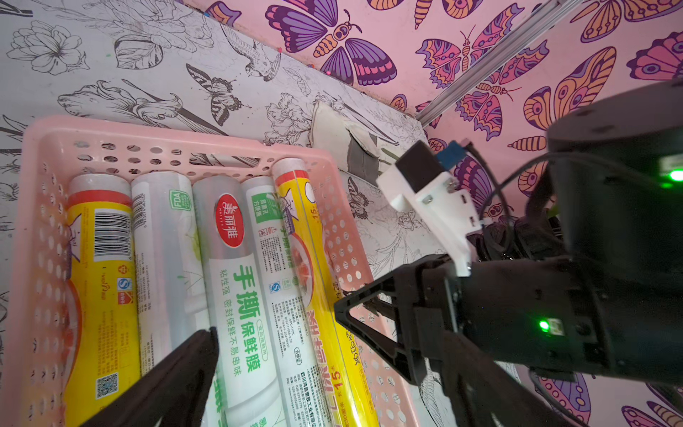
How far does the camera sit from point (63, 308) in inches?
6.24

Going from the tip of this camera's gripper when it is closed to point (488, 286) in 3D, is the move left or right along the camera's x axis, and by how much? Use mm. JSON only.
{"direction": "right", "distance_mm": 93}

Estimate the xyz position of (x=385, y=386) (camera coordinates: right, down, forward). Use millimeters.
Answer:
(57, 173, 250)

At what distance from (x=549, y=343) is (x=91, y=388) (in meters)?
0.263

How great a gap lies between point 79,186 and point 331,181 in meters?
0.231

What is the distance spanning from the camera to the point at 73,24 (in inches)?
10.61

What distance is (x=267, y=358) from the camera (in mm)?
206

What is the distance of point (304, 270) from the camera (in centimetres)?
23.4

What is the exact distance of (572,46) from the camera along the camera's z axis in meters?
0.515

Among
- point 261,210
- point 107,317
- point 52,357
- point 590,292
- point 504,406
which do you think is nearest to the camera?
point 504,406

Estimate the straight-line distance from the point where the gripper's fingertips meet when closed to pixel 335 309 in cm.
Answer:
11.4

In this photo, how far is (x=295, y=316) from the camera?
0.232 metres

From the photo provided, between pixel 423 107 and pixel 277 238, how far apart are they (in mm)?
683

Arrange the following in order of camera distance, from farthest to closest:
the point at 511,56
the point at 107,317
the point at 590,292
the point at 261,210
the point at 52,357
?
the point at 511,56 → the point at 261,210 → the point at 107,317 → the point at 52,357 → the point at 590,292

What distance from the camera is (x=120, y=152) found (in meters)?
0.191

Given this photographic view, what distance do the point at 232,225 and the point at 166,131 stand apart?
0.301 ft

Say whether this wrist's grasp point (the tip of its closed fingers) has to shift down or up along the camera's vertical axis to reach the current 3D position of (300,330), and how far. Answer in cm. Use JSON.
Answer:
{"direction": "down", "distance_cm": 5.8}

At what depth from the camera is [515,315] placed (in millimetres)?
127

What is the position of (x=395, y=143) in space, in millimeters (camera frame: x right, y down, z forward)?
(158, -152, 592)

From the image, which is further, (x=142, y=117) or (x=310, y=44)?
(x=310, y=44)

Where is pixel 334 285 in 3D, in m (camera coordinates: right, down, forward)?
(0.004, 0.069, 0.232)

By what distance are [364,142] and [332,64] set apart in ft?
0.687

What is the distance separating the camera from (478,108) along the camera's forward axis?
25.72 inches

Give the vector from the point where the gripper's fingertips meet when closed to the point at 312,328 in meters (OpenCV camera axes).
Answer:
(-0.017, 0.053, 0.126)

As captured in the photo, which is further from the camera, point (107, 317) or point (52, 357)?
point (107, 317)

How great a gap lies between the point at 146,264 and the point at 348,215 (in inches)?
7.68
